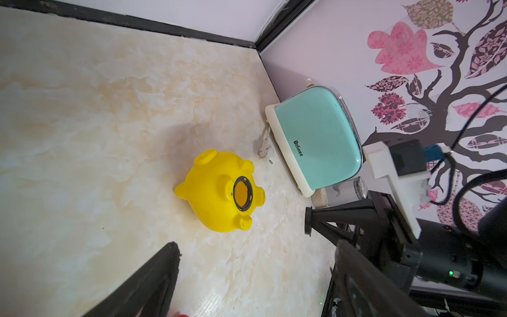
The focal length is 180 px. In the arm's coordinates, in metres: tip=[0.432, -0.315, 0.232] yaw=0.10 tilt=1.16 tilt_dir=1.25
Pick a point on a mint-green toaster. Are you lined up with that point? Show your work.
Mint-green toaster: pixel (315, 136)
Where the gripper would land, going straight down: (142, 257)
Error right in the image ≈ 0.308 m
Error up in the image ≈ 0.262 m
Image right, in the arm's axes = (cos(yaw), sin(yaw)) = (cos(0.10), sin(0.10)) = (0.995, 0.100)
Image up, in the arm's axes = (-sin(yaw), cos(yaw)) = (-0.100, 0.995)
Move = error right * image right + error up * image up = 0.308 * (0.995, 0.100) + 0.262 * (-0.100, 0.995) = (0.280, 0.291) m
Goal = tip + move = (0.432, -0.315) + (0.280, 0.291) = (0.712, -0.024) m
Distance to move = sqrt(0.280^2 + 0.291^2) = 0.404 m
Lined up (within 0.02 m)? 0.404 >= 0.02, so no
